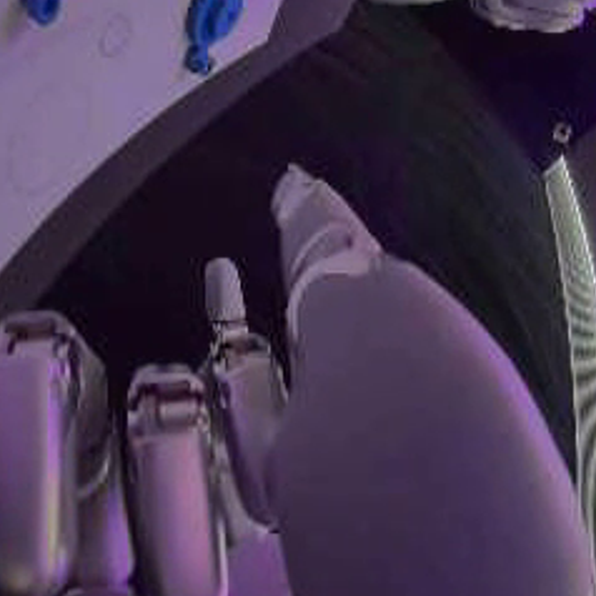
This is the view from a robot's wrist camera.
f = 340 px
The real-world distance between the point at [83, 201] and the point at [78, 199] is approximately 0.9 centimetres.
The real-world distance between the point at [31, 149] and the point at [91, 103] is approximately 4.9 centimetres.
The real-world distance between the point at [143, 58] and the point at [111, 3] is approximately 6.2 centimetres.
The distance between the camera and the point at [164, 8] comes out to 19.7 centimetres.
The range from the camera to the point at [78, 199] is 25.0 centimetres.
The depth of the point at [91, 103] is 19.1 centimetres.
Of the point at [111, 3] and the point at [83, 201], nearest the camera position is the point at [111, 3].
